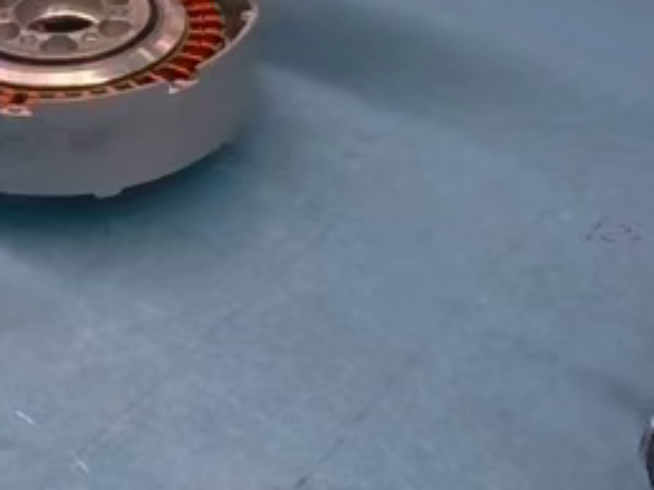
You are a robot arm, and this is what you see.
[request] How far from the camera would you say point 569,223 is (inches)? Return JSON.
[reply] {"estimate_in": 9.7}
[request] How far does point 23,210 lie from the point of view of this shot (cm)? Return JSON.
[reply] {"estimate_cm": 23.2}
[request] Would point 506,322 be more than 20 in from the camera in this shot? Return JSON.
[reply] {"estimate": false}
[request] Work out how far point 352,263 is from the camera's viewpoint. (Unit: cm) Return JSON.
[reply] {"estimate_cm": 23.0}
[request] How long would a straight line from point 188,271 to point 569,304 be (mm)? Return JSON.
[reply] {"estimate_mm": 84}
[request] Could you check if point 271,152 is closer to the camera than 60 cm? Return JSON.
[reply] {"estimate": true}
